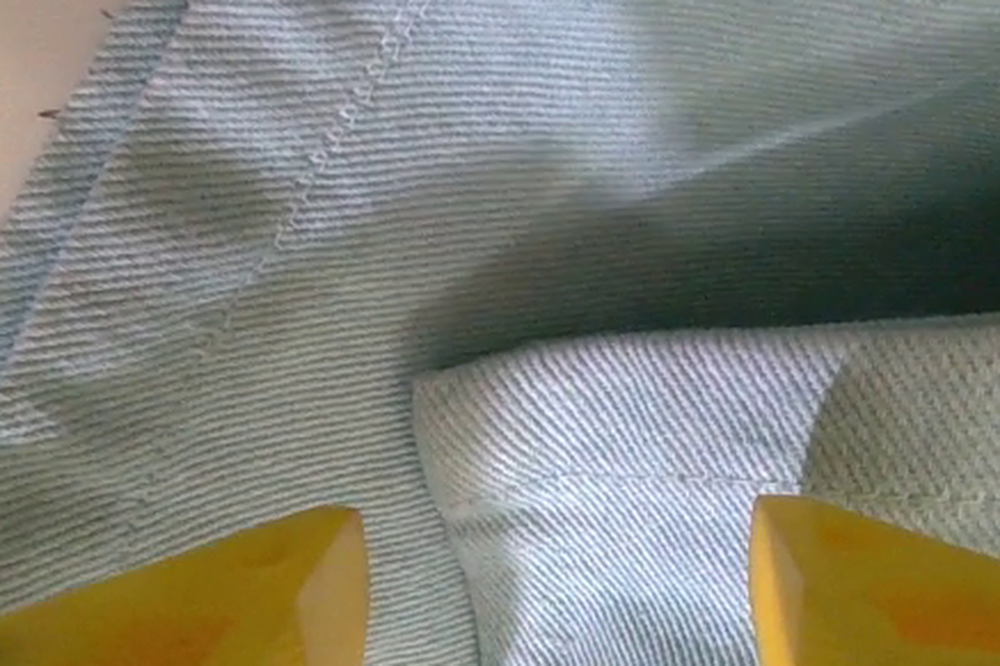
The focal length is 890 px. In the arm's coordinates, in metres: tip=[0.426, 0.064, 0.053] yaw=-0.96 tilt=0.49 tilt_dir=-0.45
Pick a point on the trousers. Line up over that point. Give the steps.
Trousers: pixel (712, 447)
Spot straight below the gripper: (486, 465)
Error right in the picture ≈ 0.021 m
Error up in the picture ≈ 0.005 m
Picture right, in the arm's axes = (cos(yaw), sin(yaw)) = (cos(-0.96), sin(-0.96)) = (0.574, -0.819)
Picture up, in the arm's axes = (-sin(yaw), cos(yaw)) = (0.819, 0.574)
Move = error right × picture right + error up × picture up = 0.021 × (0.574, -0.819) + 0.005 × (0.819, 0.574) = (0.016, -0.014) m
New position = tip + move = (0.426, 0.064) + (0.016, -0.014) = (0.442, 0.050) m
Distance to move = √(0.016² + (-0.014)²) = 0.021 m
Already lined up (within 0.02 m)? 0.021 ≥ 0.02, so no
